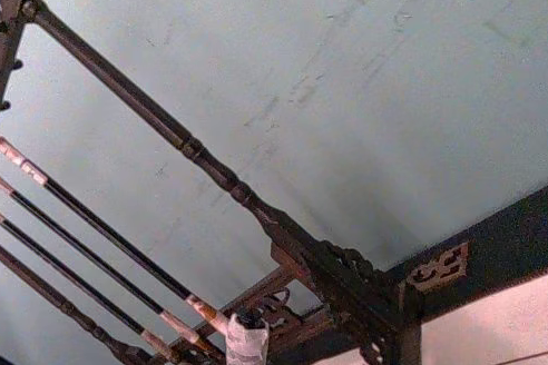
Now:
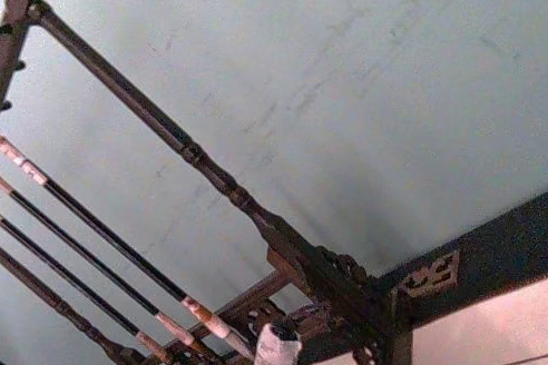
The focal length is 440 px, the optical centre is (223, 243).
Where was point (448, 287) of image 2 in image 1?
[457, 280]
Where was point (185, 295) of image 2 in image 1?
[189, 293]
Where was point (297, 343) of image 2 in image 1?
moved
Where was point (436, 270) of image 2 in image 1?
[444, 263]
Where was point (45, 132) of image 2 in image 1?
[46, 132]
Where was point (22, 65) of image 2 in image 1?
[19, 63]
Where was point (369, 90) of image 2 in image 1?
[372, 80]
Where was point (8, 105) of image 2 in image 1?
[6, 105]
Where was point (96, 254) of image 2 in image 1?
[100, 253]
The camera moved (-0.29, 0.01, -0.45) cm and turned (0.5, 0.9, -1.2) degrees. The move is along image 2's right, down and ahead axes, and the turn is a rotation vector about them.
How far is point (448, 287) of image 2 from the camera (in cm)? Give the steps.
Same point in image 1: (457, 280)
Lens distortion: small
Corrected for the turn = (457, 280) rotated by (-0.5, -0.9, 1.2) degrees = (448, 288)
Disparity in y = 288 − 287 = 1 px, too small to triangulate
Depth by eye ≈ 31.9 cm
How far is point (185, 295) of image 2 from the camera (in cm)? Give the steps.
Same point in image 1: (189, 293)
Lens distortion: small
Corrected for the turn = (189, 293) rotated by (-0.5, -0.9, 1.2) degrees = (181, 296)
Disparity in x = 181 − 185 = -4 px, too small to triangulate
Depth by eye ≈ 34.1 cm
